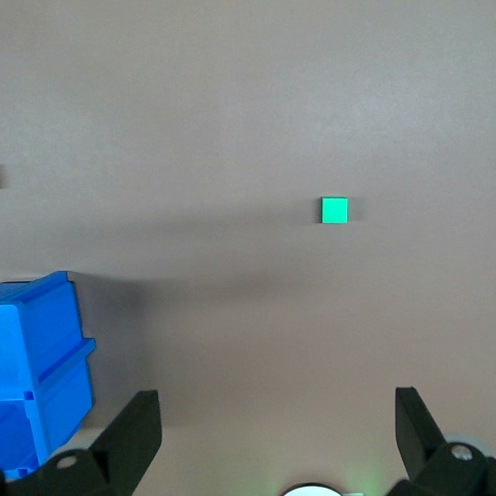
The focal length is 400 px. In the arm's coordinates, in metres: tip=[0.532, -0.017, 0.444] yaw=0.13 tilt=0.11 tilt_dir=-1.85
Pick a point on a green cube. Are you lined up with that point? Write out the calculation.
Green cube: at (334, 206)
Going straight down, the gripper lands at: (307, 225)
Offset right in the image ≈ 0.038 m
Offset up in the image ≈ 0.033 m
Image right, in the arm's axes = (cos(yaw), sin(yaw)) = (cos(0.13), sin(0.13)) = (0.992, 0.130)
Image up, in the arm's axes = (-sin(yaw), cos(yaw)) = (-0.130, 0.992)
Move = offset right × image right + offset up × image up = 0.038 × (0.992, 0.130) + 0.033 × (-0.130, 0.992) = (0.033, 0.038) m
Target = tip + move = (0.532, -0.017) + (0.033, 0.038) = (0.565, 0.021) m
Distance to move = √(0.033² + 0.038²) = 0.050 m
Lined up (within 0.02 m)? 0.050 ≥ 0.02, so no
